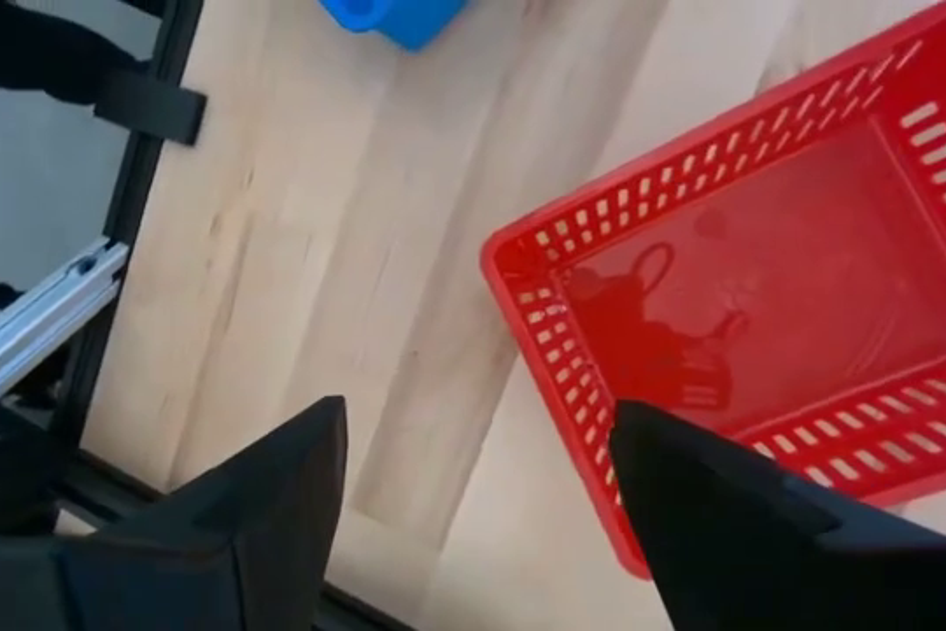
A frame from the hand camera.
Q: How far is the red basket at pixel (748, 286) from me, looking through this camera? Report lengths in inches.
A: The depth is 8.2 inches.
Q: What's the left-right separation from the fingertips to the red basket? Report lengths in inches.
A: Roughly 4.1 inches to the right.
